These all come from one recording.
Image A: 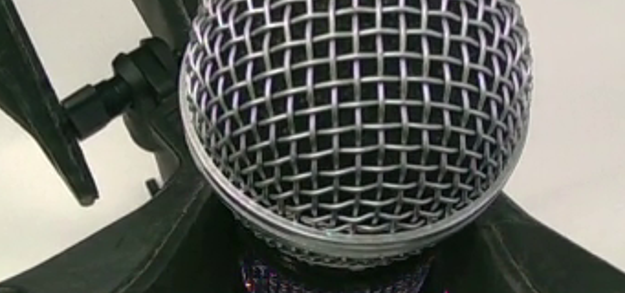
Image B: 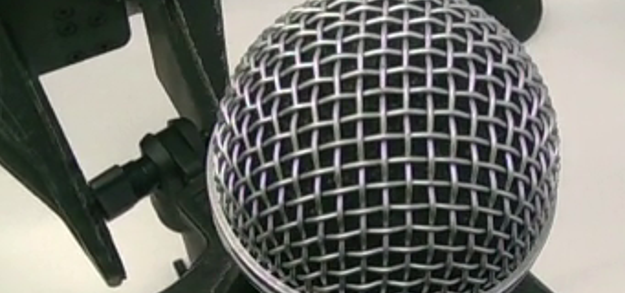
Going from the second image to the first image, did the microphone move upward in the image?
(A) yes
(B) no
(A) yes
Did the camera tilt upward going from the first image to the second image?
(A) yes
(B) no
(A) yes
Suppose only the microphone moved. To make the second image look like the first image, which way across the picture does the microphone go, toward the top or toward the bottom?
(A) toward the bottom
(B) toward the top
(B) toward the top
